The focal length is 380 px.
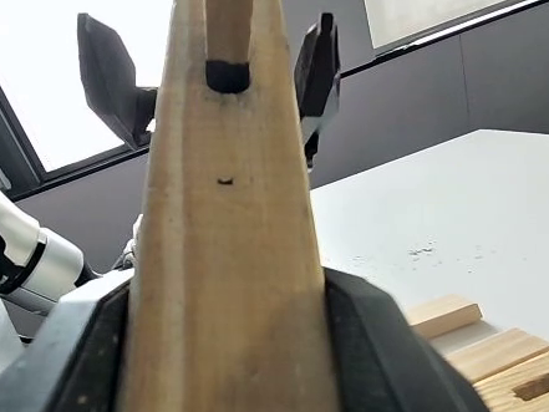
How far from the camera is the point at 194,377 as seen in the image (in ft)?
0.230

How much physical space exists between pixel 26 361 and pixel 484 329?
400mm

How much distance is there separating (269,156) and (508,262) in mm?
447

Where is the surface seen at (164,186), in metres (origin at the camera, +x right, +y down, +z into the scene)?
(-0.028, -0.005, 0.096)

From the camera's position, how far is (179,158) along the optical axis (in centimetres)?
10.1

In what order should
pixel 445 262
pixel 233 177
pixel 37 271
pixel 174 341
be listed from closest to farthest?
pixel 174 341 < pixel 233 177 < pixel 37 271 < pixel 445 262

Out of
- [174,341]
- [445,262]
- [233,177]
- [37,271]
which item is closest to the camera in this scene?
[174,341]

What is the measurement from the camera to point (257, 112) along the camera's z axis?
0.113m

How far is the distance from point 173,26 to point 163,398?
0.378 feet

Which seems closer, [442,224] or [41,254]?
[41,254]

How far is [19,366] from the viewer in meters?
0.056

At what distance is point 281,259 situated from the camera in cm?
8.8

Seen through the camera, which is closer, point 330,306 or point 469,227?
point 330,306

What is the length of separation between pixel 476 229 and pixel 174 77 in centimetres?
52.9

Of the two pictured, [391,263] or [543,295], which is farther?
[391,263]

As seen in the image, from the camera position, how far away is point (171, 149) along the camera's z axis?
103 mm

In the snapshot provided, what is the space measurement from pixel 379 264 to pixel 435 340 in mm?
173

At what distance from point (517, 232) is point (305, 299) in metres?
0.518

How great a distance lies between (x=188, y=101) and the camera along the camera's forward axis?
11.4 centimetres

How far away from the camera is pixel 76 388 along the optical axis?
0.056 m

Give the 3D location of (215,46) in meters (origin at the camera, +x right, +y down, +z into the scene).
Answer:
(-0.017, -0.044, 0.111)

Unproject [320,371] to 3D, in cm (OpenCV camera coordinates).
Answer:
(0.9, 3.4, 7.4)

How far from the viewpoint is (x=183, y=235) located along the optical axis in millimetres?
88
